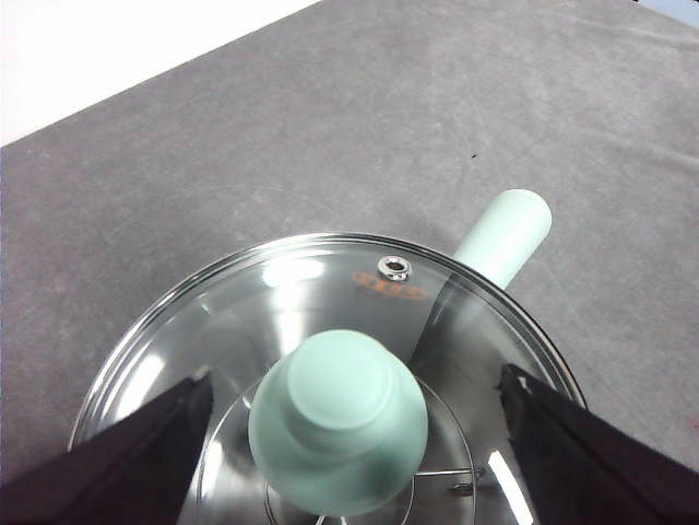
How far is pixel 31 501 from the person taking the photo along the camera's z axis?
0.07 metres

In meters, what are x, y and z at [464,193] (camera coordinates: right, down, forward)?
(0.090, -0.059, 0.416)

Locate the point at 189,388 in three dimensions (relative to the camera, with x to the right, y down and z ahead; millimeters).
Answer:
(-37, 28, 109)

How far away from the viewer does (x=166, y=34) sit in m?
0.48

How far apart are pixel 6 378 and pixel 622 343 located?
1.308 feet

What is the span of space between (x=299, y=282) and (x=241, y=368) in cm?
3.8

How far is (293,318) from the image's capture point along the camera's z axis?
19.2 centimetres

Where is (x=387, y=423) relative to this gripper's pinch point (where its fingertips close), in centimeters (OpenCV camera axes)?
(0.6, 1.1, 0.2)

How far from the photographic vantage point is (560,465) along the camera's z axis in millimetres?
92

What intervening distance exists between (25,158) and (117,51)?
125 mm

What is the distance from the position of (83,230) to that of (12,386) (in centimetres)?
12.4

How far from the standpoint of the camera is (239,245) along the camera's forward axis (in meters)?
0.38

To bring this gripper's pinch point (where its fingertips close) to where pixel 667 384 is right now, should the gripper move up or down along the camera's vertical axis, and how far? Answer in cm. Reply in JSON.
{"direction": "down", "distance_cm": 4.9}

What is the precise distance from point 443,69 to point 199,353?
1.435 ft

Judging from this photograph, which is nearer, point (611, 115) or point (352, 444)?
point (352, 444)

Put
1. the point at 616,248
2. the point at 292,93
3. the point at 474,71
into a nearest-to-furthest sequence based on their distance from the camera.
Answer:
the point at 616,248, the point at 292,93, the point at 474,71

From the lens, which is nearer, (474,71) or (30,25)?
(30,25)

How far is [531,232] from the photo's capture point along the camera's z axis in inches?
9.49

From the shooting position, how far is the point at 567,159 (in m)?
0.44

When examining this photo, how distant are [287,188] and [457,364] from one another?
26.4 cm

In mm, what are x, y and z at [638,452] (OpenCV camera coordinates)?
(45, 31, 80)

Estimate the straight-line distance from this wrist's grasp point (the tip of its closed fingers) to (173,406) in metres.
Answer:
0.04

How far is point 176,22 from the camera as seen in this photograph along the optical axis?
1.569ft

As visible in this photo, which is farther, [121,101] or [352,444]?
[121,101]

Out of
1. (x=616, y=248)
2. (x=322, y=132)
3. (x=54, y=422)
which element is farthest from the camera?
(x=322, y=132)

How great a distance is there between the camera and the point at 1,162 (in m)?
0.42

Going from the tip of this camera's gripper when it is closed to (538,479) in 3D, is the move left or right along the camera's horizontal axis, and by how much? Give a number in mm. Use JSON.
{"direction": "right", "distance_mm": 36}
